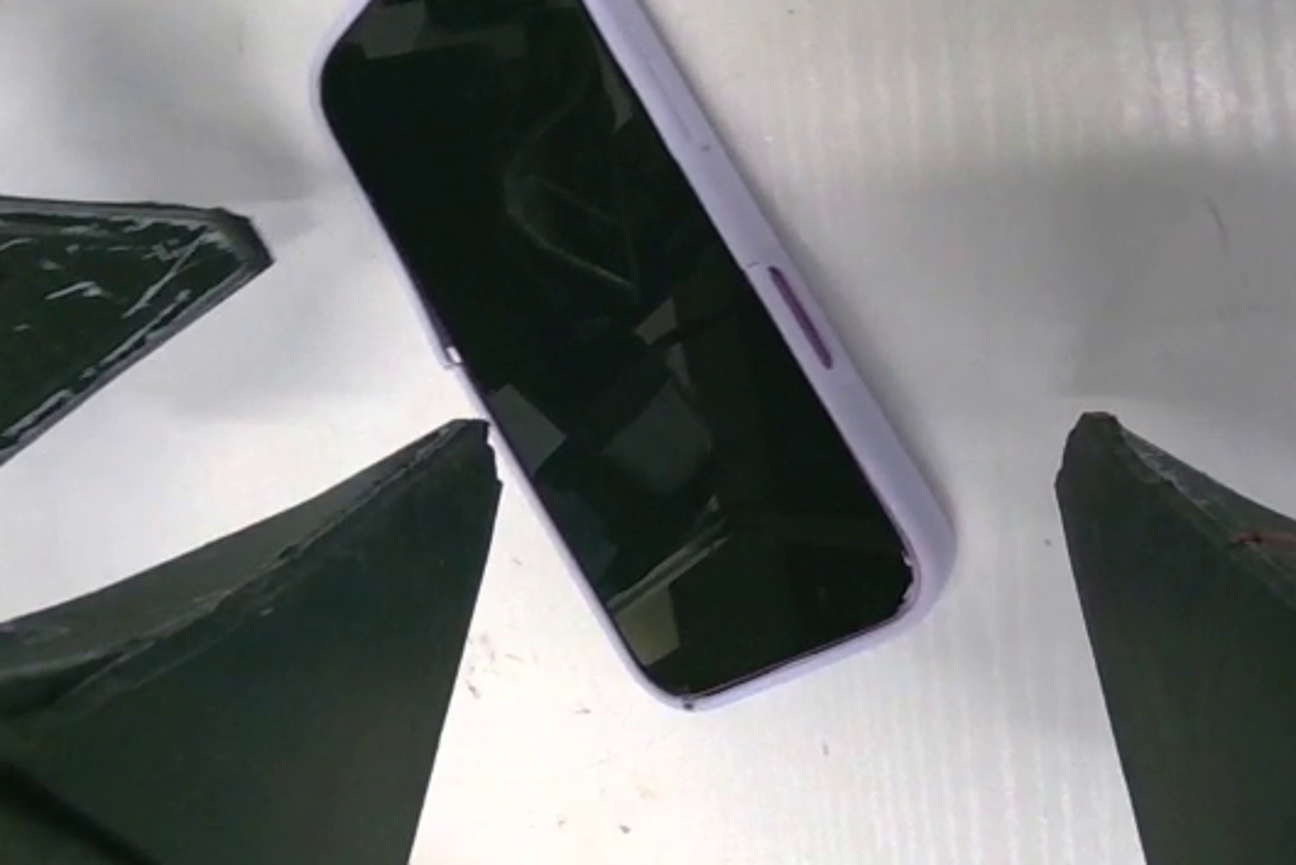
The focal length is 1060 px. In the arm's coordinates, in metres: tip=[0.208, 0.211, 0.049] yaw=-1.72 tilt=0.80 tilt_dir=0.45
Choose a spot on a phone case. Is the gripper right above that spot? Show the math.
Phone case: pixel (900, 486)
Where the gripper would land: (890, 373)
Gap right in the picture ≈ 0.006 m
Gap up in the picture ≈ -0.017 m
Picture right, in the arm's axes = (cos(yaw), sin(yaw)) = (cos(-1.72), sin(-1.72)) = (-0.149, -0.989)
Picture up, in the arm's axes = (-sin(yaw), cos(yaw)) = (0.989, -0.149)
Move = gap right × picture right + gap up × picture up = 0.006 × (-0.149, -0.989) + (-0.017) × (0.989, -0.149) = (-0.018, -0.003) m
Goal = tip + move = (0.208, 0.211) + (-0.018, -0.003) = (0.190, 0.208) m
Distance to move = √((-0.018)² + (-0.003)²) = 0.018 m
Lined up (within 0.02 m)? 0.018 < 0.02, so yes
